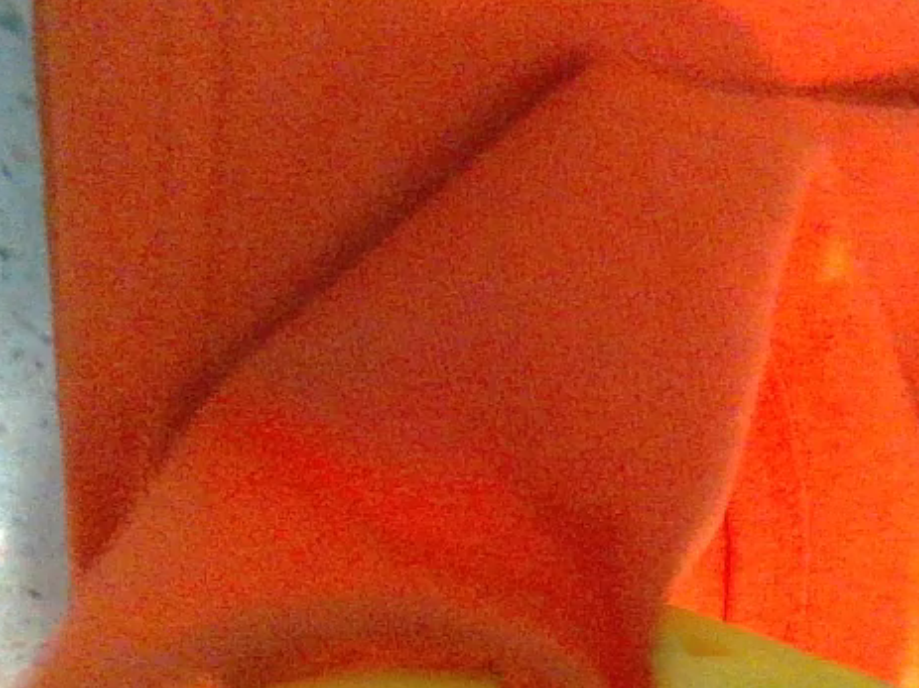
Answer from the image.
Viewed through the wrist-mounted camera, the orange t-shirt @ (530, 344) is displaced vertically from the gripper's boresight by 3 centimeters up.
